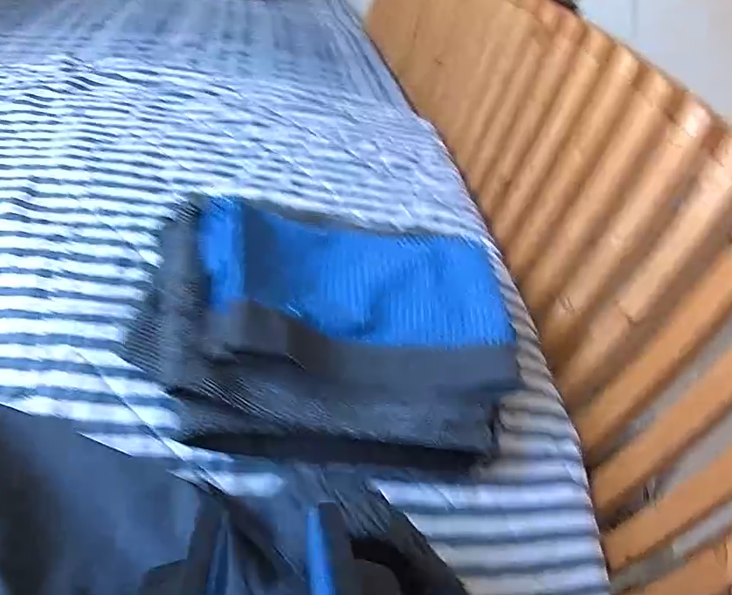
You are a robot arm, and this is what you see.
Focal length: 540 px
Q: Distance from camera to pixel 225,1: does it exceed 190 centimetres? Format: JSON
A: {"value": false}
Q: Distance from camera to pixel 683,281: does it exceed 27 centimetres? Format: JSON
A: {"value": true}
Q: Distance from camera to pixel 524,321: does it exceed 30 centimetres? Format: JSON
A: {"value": true}
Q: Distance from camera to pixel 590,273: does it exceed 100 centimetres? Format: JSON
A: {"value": false}
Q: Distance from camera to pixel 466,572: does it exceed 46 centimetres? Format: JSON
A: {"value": false}
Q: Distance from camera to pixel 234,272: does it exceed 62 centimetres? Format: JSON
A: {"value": false}
